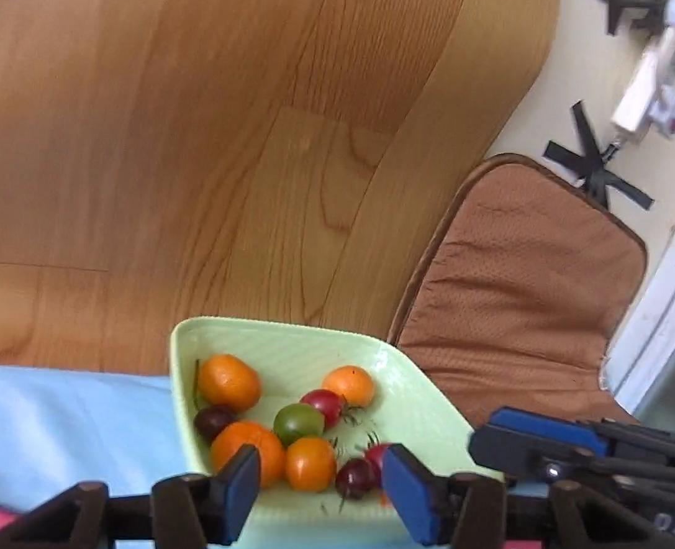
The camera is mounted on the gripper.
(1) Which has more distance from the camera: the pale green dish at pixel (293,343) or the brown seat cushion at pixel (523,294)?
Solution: the brown seat cushion
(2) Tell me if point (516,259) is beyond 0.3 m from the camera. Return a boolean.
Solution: true
